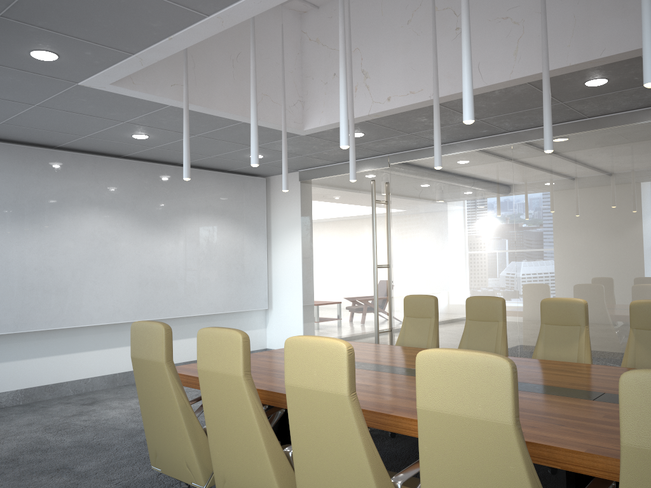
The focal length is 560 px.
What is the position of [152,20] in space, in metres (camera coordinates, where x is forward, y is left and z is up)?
(3.93, 1.20, 1.56)

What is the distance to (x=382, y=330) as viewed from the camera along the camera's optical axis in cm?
893

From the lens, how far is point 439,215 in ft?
27.3

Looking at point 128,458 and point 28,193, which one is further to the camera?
point 28,193

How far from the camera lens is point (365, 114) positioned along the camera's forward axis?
21.4ft

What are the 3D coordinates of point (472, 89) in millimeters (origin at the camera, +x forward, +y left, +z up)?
(3468, -902, 948)

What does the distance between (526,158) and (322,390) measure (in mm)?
5697

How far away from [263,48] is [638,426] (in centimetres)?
595

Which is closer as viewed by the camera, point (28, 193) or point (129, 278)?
point (28, 193)

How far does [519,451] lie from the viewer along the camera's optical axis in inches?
84.4

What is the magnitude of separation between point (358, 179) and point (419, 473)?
18.0ft

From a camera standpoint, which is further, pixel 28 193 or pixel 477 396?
pixel 28 193

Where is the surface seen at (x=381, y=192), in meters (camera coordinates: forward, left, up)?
(9.04, -0.89, 0.83)

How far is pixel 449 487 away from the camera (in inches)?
94.6

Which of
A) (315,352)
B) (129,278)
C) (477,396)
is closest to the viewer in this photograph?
(477,396)

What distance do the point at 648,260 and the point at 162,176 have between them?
6.95 m

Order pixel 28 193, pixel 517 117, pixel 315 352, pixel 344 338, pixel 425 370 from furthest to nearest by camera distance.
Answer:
pixel 344 338 > pixel 28 193 > pixel 517 117 > pixel 315 352 > pixel 425 370

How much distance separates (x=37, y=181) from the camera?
25.0ft

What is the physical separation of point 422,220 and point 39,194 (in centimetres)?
541

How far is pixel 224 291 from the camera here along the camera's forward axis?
9870mm

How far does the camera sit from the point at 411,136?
304 inches

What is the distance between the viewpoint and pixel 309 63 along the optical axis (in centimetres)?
713

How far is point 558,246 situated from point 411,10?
11.3 ft
